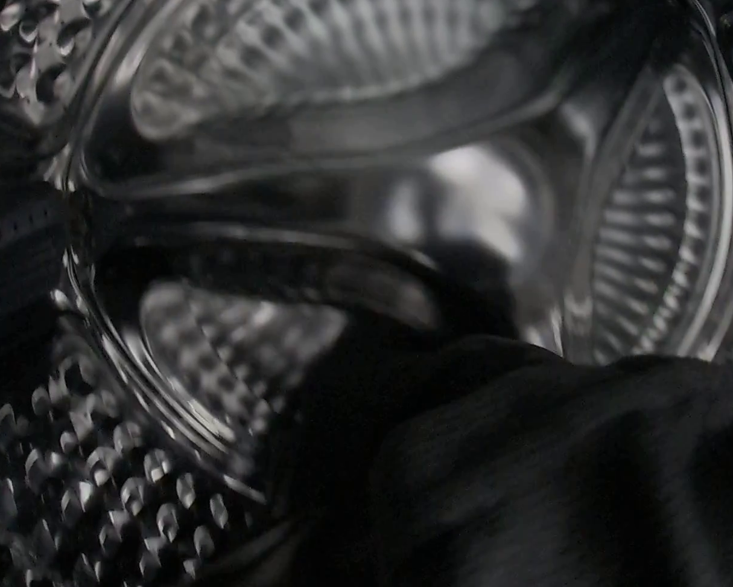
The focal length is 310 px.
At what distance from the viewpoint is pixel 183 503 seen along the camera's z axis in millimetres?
177

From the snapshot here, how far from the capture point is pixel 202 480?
0.196 m

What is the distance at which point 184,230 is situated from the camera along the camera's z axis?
16.4 centimetres

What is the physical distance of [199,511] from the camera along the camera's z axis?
0.179 metres

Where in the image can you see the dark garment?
(586, 543)

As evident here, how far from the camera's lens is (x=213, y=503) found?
7.34 inches
